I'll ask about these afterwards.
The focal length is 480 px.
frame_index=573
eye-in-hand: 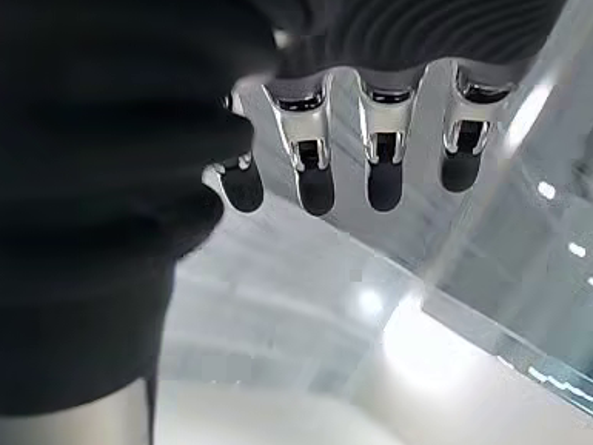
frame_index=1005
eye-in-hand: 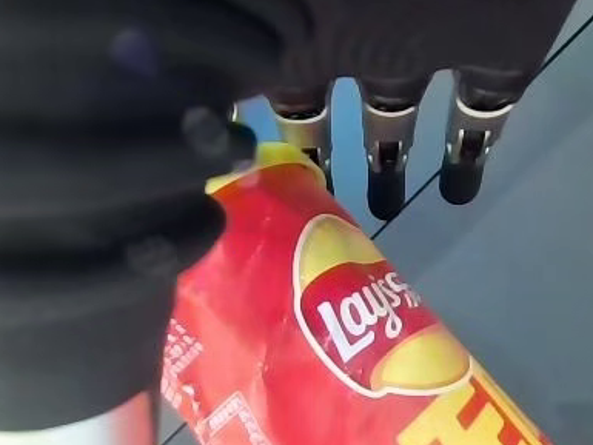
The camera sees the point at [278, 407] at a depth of 8.7 centimeters.
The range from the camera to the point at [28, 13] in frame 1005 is 4.5 centimeters.
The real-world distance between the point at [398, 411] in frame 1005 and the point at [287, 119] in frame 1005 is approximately 7.9 centimeters.
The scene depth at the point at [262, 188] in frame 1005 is 10.2 centimeters.
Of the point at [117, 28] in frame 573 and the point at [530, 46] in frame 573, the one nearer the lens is the point at [117, 28] in frame 573.
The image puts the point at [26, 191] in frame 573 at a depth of 4.9 centimeters.
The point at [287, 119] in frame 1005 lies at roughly 12.9 centimeters from the camera.
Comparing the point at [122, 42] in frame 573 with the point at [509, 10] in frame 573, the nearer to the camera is the point at [122, 42] in frame 573.
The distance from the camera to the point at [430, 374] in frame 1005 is 8.6 centimeters.
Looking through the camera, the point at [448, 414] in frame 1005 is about 8.2 centimeters away.
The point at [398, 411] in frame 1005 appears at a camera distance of 8.2 centimeters.
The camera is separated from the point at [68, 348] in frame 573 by 5.5 centimeters.
